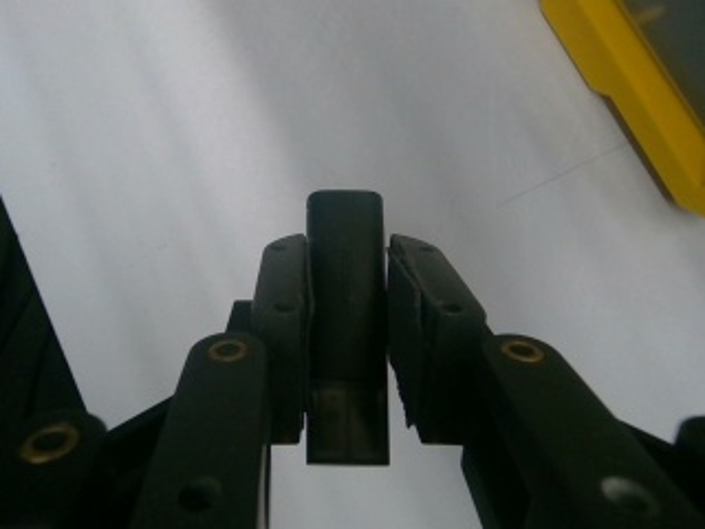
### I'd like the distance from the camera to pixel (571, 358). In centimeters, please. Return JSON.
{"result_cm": 22.2}

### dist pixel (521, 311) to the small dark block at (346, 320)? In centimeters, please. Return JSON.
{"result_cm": 15.2}

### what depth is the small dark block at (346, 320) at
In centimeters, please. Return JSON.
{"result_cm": 9.3}

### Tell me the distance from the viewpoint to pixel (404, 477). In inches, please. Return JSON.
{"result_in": 8.3}

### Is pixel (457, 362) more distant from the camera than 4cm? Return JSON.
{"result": true}

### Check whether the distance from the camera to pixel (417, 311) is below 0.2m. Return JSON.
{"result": true}

